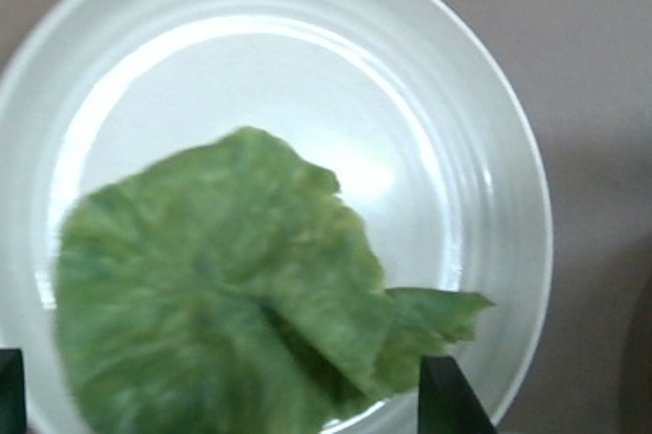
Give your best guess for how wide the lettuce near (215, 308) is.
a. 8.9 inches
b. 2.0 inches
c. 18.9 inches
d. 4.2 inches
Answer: d
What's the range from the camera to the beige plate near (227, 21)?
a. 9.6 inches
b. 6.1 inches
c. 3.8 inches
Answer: a
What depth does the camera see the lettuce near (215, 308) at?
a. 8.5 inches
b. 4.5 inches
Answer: a
